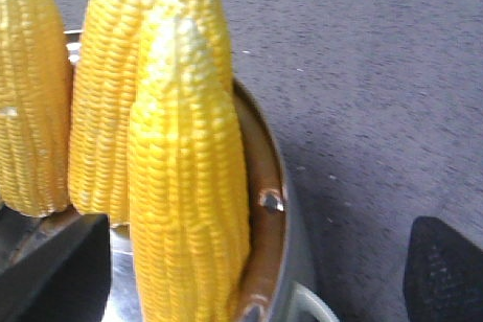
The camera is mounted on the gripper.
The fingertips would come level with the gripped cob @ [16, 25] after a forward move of 0.134 m.
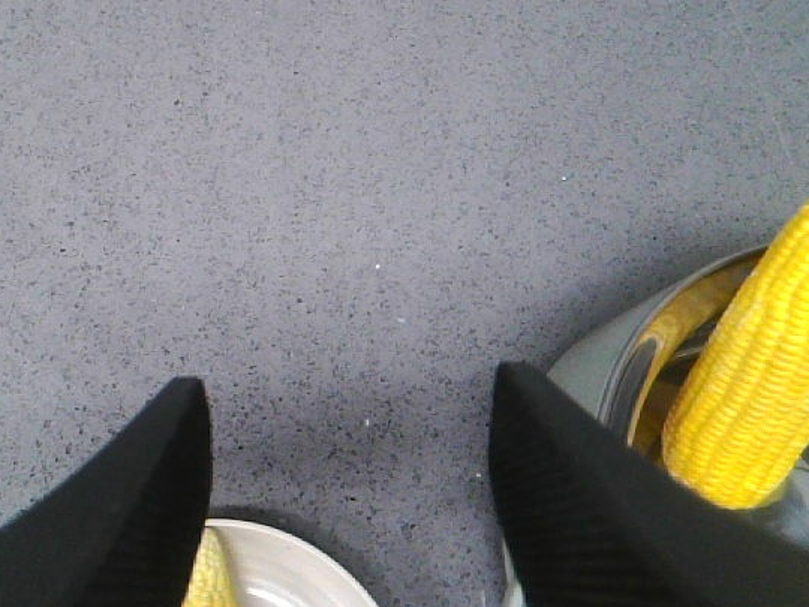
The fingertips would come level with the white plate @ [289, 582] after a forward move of 0.172 m.
